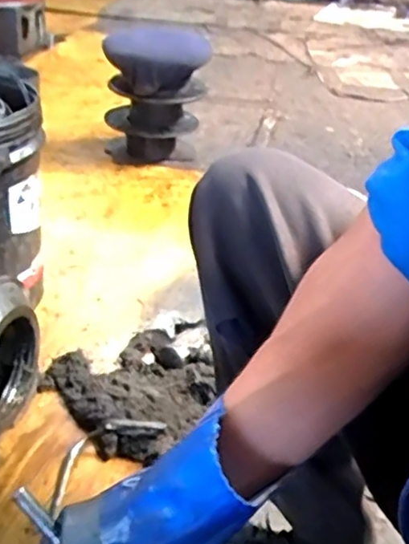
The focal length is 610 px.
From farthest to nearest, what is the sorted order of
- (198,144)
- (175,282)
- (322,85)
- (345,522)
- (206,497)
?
1. (322,85)
2. (198,144)
3. (175,282)
4. (345,522)
5. (206,497)

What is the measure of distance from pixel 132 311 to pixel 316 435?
76.2 cm

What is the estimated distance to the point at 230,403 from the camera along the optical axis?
412 mm

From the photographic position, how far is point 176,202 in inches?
59.85

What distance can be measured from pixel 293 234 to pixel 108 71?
2.471 metres

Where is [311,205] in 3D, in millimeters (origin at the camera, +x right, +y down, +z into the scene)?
(91, -57, 514)

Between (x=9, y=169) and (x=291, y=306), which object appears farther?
(x=9, y=169)

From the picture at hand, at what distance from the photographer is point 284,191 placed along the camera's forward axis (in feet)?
1.704

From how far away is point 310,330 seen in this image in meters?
0.408

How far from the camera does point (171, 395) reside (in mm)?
915

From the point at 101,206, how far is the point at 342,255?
1195 millimetres

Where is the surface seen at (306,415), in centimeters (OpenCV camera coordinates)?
(6.7, 9.4, 40.4)

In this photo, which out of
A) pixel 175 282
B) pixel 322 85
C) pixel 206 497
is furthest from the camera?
pixel 322 85

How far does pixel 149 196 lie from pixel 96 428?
2.707 ft

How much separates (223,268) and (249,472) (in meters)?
0.182

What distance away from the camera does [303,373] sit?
404mm

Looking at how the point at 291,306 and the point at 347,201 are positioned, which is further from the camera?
the point at 347,201

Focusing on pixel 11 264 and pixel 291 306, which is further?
pixel 11 264

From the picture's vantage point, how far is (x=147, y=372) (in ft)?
3.203

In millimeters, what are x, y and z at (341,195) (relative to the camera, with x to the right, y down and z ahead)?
(118, -66, 521)

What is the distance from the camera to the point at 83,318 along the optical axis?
3.713ft

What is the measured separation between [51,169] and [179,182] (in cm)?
39.5

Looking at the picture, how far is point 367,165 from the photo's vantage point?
183.3 cm
